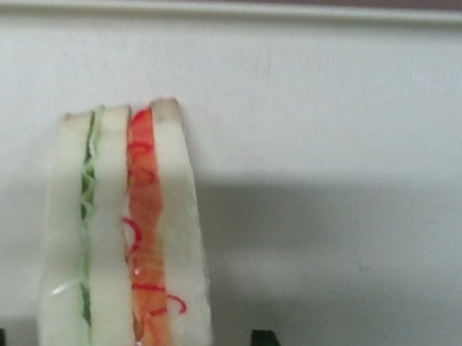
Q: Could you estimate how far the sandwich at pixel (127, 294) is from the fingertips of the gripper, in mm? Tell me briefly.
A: From the fingertips, the distance to the sandwich at pixel (127, 294) comes to 35 millimetres.
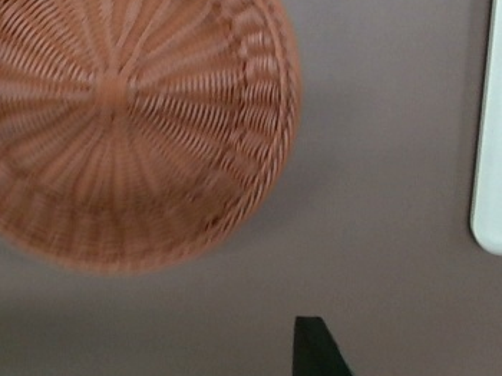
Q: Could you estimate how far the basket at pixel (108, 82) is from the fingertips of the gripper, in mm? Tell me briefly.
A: From the fingertips, the distance to the basket at pixel (108, 82) comes to 321 millimetres.
